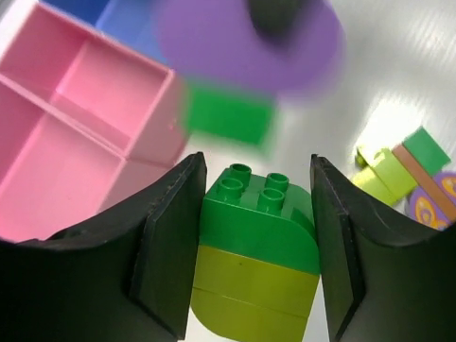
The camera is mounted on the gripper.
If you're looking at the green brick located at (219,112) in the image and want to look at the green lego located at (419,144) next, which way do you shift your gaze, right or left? Right.
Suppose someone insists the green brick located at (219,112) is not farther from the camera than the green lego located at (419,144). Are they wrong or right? Right.
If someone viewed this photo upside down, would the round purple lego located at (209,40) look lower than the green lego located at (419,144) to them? Yes.
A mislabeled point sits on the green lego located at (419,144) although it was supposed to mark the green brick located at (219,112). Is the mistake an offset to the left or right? Right.
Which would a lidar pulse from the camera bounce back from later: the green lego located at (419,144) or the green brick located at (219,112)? The green lego.
